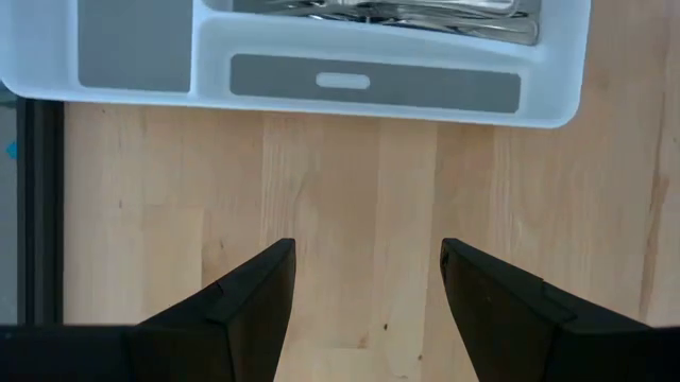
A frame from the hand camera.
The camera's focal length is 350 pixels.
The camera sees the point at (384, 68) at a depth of 27.0 centimeters.
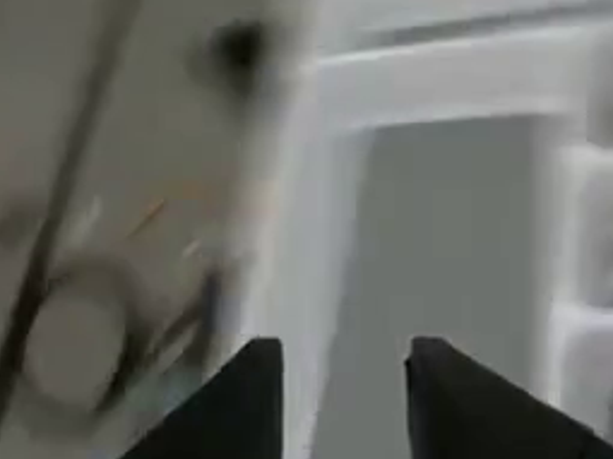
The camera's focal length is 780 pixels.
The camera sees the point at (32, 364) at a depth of 155.6 centimeters.
